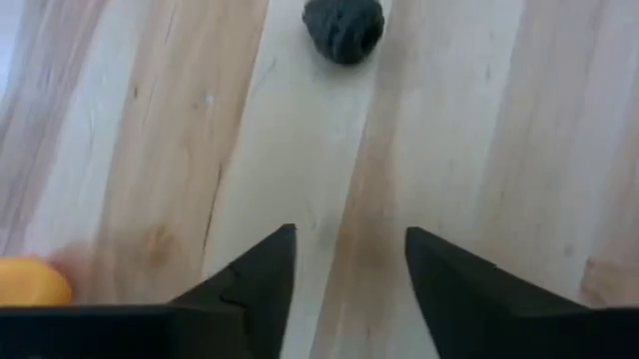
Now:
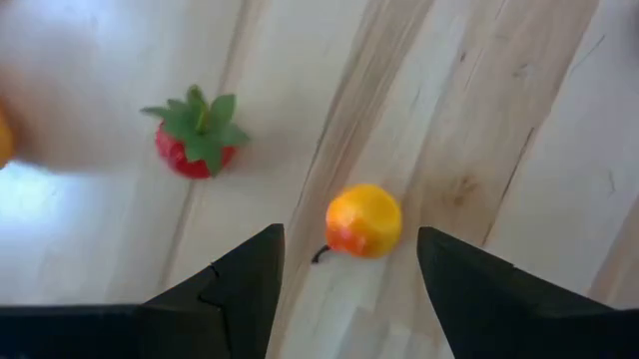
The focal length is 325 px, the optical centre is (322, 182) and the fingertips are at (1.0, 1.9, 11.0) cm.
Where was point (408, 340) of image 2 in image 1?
out of view
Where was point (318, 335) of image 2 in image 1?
out of view
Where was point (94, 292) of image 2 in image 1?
out of view
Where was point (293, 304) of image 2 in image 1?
out of view
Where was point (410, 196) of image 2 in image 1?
[101, 257]
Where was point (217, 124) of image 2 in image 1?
out of view
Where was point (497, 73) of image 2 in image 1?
[176, 105]
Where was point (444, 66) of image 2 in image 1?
[117, 104]
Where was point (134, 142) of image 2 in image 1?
out of view
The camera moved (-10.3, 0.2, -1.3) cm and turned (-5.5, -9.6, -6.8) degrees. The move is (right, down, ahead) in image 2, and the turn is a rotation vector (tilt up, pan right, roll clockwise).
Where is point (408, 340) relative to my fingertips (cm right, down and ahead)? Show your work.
Match in image 1: out of view, so can't triangulate
Depth by eye ≈ 15.4 cm
Right of the camera = (x - centre x) × depth / focal length = (408 - 322) × 15.4 / 325 = 4.1 cm
Down from the camera = (y - centre y) × depth / focal length = (340 - 182) × 15.4 / 325 = 7.5 cm
Offset = (right, down, depth) - fingertips = (4.1, 7.5, 15.4) - (1.0, 1.9, 11.0) = (3.1, 5.6, 4.4) cm
Between the fingers? no
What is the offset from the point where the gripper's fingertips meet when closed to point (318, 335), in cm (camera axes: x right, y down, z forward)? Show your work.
Match in image 1: out of view, so can't triangulate
Depth by eye ≈ 16.2 cm
Right of the camera = (x - centre x) × depth / focal length = (318 - 322) × 16.2 / 325 = -0.2 cm
Down from the camera = (y - centre y) × depth / focal length = (335 - 182) × 16.2 / 325 = 7.6 cm
Offset = (right, down, depth) - fingertips = (-0.2, 7.6, 16.2) - (1.0, 1.9, 11.0) = (-1.2, 5.7, 5.2) cm
Between the fingers? no
